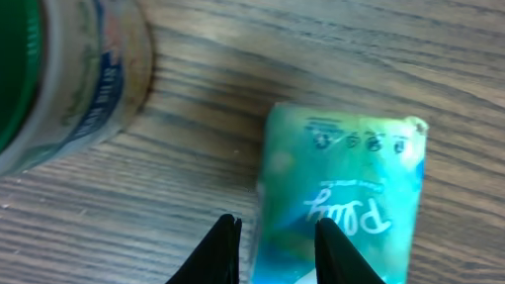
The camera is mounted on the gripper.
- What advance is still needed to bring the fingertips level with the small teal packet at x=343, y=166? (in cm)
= 1.0
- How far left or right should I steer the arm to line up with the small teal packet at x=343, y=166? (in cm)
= right 1.7
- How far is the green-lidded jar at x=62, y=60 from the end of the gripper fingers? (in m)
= 0.071
